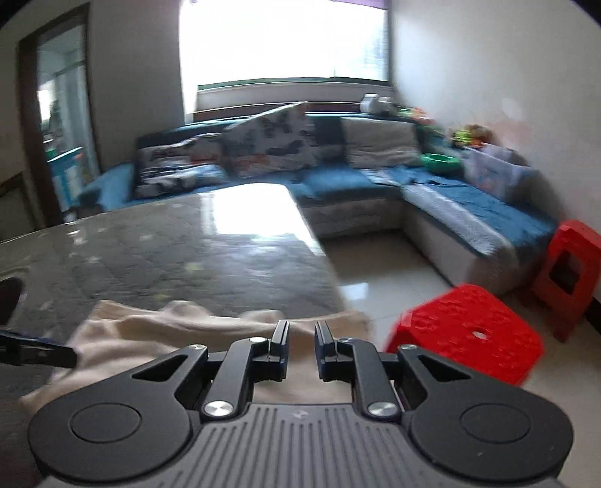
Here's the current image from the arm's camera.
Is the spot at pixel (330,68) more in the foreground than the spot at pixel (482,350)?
no
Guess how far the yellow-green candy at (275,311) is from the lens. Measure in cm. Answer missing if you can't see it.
missing
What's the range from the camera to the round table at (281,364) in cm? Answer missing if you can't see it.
missing
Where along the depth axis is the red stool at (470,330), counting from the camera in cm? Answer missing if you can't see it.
Approximately 46.7 cm.
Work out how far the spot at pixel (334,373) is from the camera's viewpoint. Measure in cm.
The spot at pixel (334,373) sits about 10.1 cm away.
